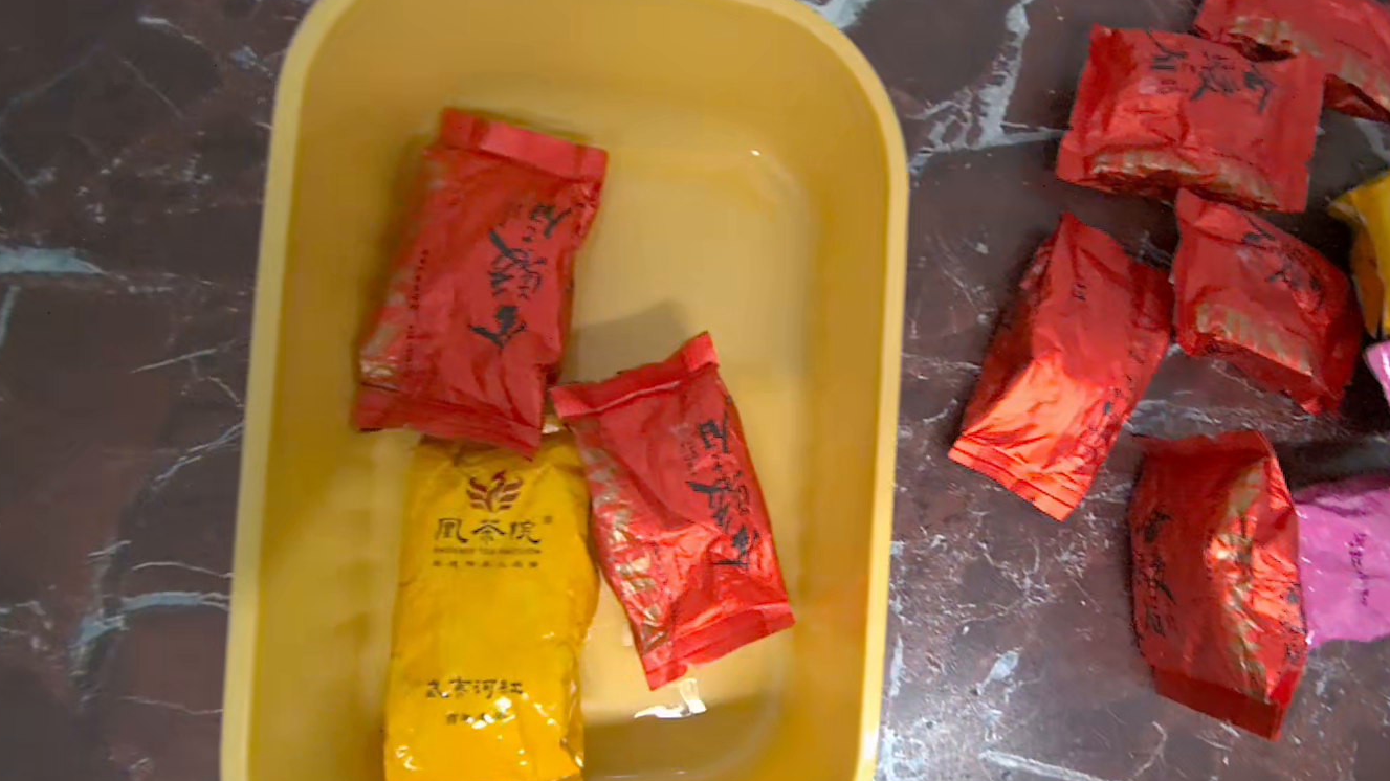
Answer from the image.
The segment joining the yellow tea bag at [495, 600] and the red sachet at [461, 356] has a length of 0.068m.
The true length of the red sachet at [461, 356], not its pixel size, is 0.097m.
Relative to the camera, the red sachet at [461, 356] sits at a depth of 0.210m.
